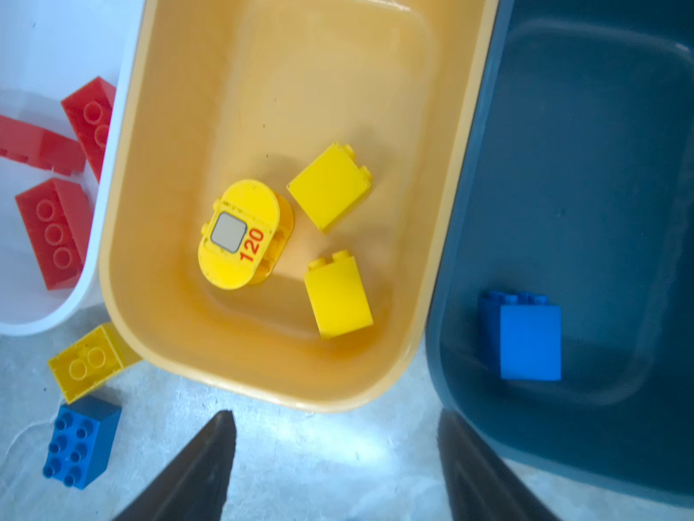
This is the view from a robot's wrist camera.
I'd like to know the distance between the yellow lego at (330,187) and the blue lego at (518,319). Measure in centimetres.

12.6 centimetres

Does the yellow lego at (330,187) fit in 9.1 centimetres of space side to side? Write 1 for yes and 0 for no.

1

How far into the scene is the yellow lego at (330,187), counting from the camera? Measure in centimetres.

16.8 centimetres

What's the depth to the blue lego at (518,319)? Measure in centimetres.

16.1 centimetres

